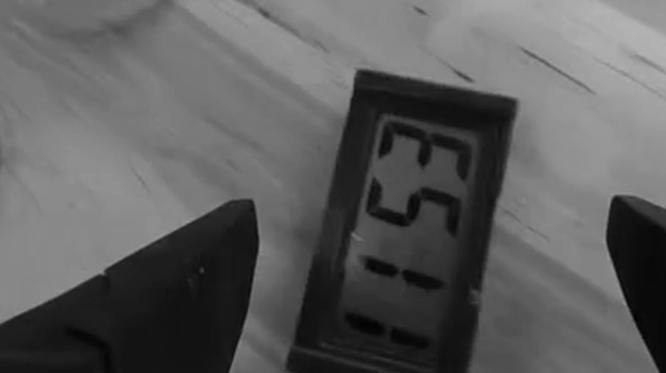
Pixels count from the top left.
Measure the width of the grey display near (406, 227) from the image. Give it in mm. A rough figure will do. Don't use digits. twenty-two millimetres
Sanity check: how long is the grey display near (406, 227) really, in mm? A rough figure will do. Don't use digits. forty-five millimetres
